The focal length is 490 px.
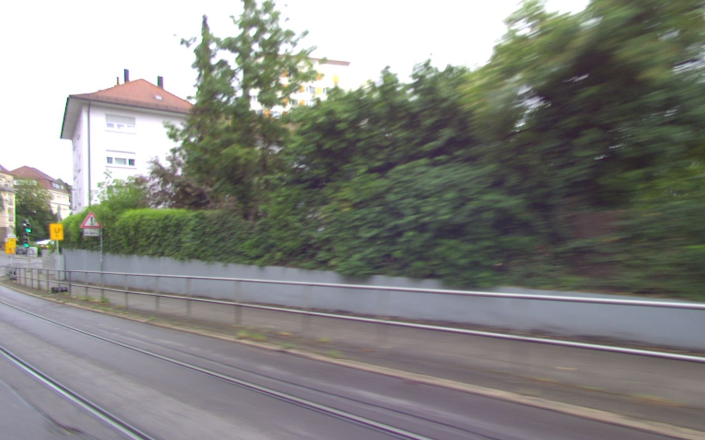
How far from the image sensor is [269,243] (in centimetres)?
1285

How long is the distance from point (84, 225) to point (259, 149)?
13153mm

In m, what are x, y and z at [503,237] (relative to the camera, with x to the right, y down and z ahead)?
(2.54, 0.28, 8.01)

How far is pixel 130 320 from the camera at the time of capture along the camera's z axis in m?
11.0

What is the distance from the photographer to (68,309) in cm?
1405

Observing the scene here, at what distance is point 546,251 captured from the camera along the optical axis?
8069mm

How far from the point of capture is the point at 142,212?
19.1 meters

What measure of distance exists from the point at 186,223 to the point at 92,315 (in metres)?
4.41

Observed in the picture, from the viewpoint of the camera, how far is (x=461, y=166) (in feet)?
29.1

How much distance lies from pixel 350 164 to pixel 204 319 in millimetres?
4450

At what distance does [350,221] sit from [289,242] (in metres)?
2.26

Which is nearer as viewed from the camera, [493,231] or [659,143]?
[659,143]

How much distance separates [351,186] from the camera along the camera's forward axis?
10.7 metres

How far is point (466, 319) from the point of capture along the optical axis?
8271mm

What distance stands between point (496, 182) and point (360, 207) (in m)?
3.14

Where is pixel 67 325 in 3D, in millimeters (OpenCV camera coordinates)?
(-6069, 2207, 10756)

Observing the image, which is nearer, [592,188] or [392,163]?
[592,188]

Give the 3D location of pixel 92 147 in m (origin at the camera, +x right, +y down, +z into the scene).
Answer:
(-20.49, -5.54, 40.48)

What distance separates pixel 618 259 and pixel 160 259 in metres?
15.2

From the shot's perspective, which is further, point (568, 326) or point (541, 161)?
point (541, 161)

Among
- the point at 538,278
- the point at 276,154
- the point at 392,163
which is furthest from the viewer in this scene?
the point at 276,154

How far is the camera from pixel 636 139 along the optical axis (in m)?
7.44

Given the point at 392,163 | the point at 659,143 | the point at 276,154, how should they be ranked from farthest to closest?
the point at 276,154 → the point at 392,163 → the point at 659,143
